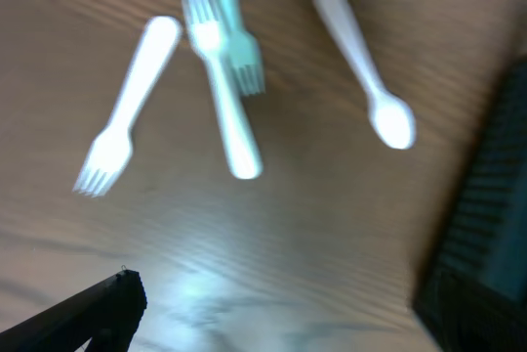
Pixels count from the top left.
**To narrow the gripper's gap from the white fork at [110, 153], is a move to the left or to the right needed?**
Left.

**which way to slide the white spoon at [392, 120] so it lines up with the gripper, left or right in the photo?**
Left.

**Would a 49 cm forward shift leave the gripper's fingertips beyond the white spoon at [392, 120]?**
Yes.

